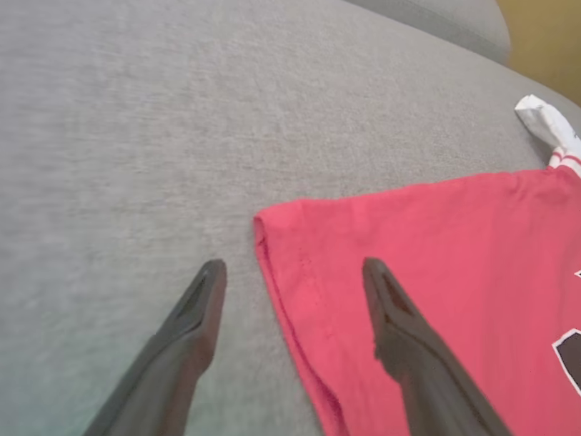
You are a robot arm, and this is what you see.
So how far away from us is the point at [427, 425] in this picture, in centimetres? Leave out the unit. 6.4
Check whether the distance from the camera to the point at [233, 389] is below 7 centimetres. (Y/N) N
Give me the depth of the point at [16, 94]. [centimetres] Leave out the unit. 12.4
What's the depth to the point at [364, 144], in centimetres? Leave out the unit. 19.4
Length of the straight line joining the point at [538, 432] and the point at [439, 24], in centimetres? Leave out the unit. 54.9
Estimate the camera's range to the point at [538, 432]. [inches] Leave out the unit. 6.1
